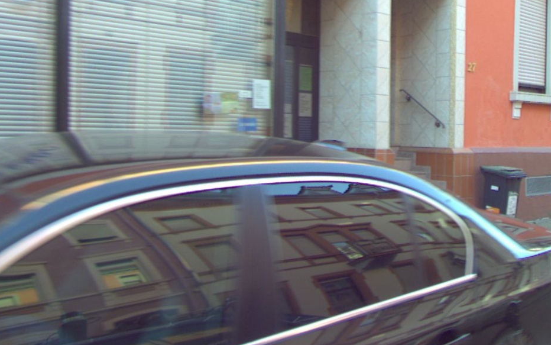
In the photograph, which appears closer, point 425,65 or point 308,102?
point 308,102

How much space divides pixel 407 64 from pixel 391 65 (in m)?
1.62

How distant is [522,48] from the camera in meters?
9.21

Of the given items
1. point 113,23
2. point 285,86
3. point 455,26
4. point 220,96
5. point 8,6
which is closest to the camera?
point 8,6

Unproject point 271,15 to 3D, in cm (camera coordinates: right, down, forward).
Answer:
(-3, -166, 639)

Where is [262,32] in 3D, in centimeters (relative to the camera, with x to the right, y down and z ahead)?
(-14, -146, 635)

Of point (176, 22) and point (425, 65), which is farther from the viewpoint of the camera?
point (425, 65)

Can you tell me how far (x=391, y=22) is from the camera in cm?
722

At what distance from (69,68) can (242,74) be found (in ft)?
5.90

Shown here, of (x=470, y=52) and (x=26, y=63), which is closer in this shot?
(x=26, y=63)

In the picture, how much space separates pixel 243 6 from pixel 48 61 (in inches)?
80.4

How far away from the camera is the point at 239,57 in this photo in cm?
617

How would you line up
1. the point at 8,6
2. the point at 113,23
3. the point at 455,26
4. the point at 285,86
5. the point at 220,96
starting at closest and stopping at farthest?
the point at 8,6
the point at 113,23
the point at 220,96
the point at 285,86
the point at 455,26

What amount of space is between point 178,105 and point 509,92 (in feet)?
18.1

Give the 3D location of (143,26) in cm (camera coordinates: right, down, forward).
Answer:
(-121, -131, 555)

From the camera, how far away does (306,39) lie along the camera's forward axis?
7649 millimetres

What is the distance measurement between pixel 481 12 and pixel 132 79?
5.37 meters

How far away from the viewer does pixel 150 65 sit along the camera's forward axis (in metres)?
5.63

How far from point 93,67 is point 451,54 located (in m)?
4.96

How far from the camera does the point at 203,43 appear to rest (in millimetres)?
5934

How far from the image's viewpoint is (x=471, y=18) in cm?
819

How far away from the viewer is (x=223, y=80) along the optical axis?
19.9 feet

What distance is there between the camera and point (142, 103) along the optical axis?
5609 mm
